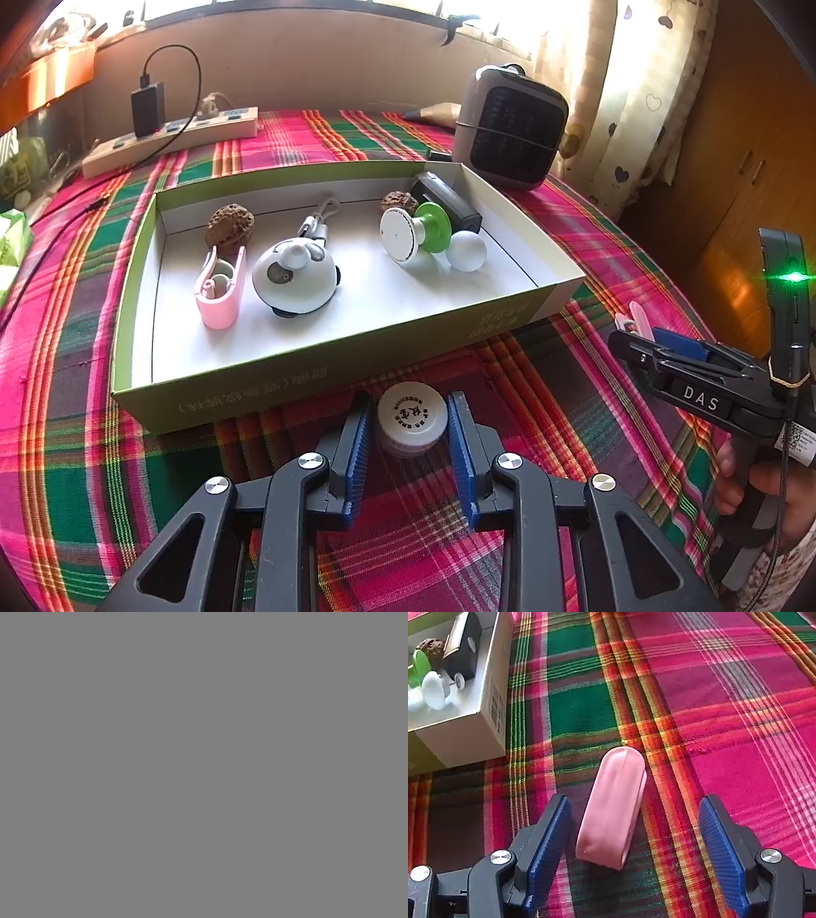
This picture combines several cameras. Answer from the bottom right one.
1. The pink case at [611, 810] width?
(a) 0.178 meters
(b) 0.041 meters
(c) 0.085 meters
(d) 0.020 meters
(d)
